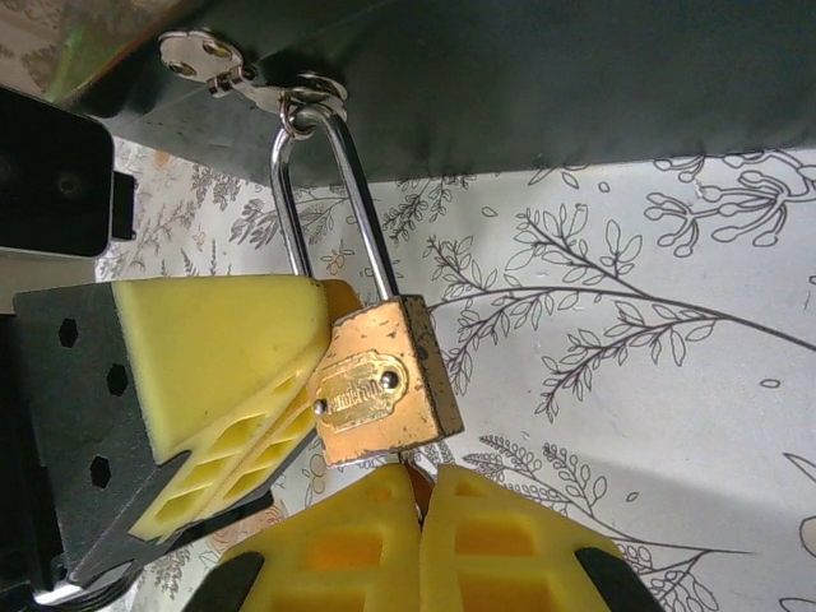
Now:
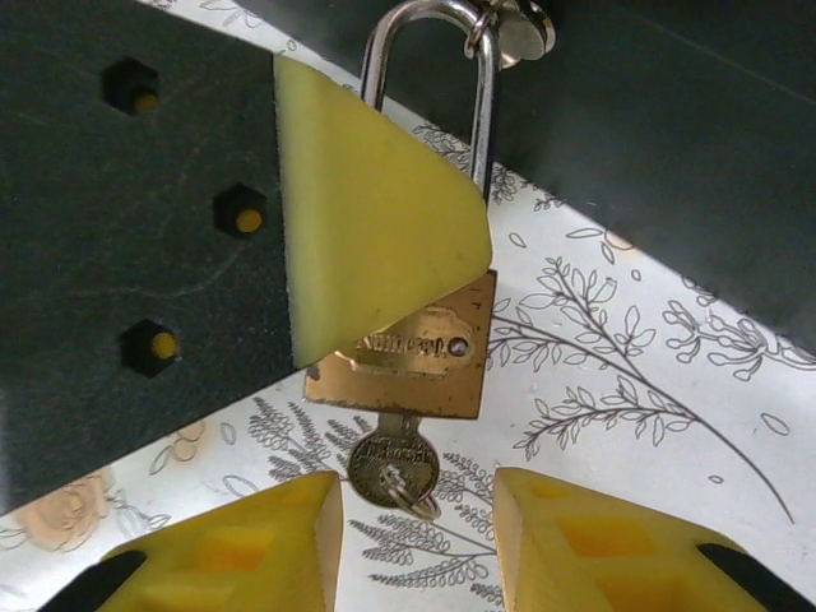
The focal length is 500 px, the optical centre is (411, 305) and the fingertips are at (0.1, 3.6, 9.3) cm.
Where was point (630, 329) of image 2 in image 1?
[614, 246]
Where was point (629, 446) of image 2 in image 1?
[649, 376]
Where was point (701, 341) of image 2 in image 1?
[699, 222]
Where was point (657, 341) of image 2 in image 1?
[646, 246]
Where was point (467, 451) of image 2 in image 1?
[498, 429]
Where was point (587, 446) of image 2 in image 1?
[604, 390]
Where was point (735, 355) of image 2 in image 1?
[747, 220]
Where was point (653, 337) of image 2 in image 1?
[641, 243]
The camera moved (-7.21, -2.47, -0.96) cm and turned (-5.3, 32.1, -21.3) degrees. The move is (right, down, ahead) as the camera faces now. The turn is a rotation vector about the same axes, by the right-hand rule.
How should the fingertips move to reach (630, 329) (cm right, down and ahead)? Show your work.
In image 1: (614, 246)
Lens distortion: small
With the camera's turn undone = (614, 246) rotated by (5.3, -32.1, 21.3) degrees = (345, 227)
Parallax in x = 345 - 630 = -285 px
Pixels from centre = 345 - 411 = -66 px
Depth = (focal length * move right - pixels from centre * move ahead) / parallax = (500 * (-7.21) - (-66) * (-0.96)) / (-285) = (-3605 - 63.36) / (-285) = -3668.36 / (-285) = 12.9 cm
Right of the camera = (x - centre x) * depth / focal length = (630 - 411) * 12.9 / 500 = 5.7 cm
Down from the camera = (y - centre y) * depth / focal length = (329 - 305) * 12.9 / 500 = 0.6 cm
From the fingertips = (right, down, depth) - fingertips = (5.7, 0.6, 12.9) - (0.1, 3.6, 9.3) = (5.6, -3.0, 3.6) cm
If I closed now, would that point be between the fingertips? no
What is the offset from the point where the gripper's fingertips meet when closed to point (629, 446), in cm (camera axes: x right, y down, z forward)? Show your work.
In image 1: (649, 376)
Lens distortion: small
With the camera's turn undone = (649, 376) rotated by (5.3, -32.1, 21.3) degrees = (328, 350)
Parallax in x = 328 - 629 = -301 px
Pixels from centre = 328 - 411 = -83 px
Depth = (focal length * move right - pixels from centre * move ahead) / parallax = (500 * (-7.21) - (-83) * (-0.96)) / (-301) = (-3605 - 79.68) / (-301) = -3684.68 / (-301) = 12.2 cm
Right of the camera = (x - centre x) * depth / focal length = (629 - 411) * 12.2 / 500 = 5.3 cm
Down from the camera = (y - centre y) * depth / focal length = (446 - 305) * 12.2 / 500 = 3.4 cm
From the fingertips = (right, down, depth) - fingertips = (5.3, 3.4, 12.2) - (0.1, 3.6, 9.3) = (5.2, -0.2, 2.9) cm
If I closed now, would that point be between the fingertips? no
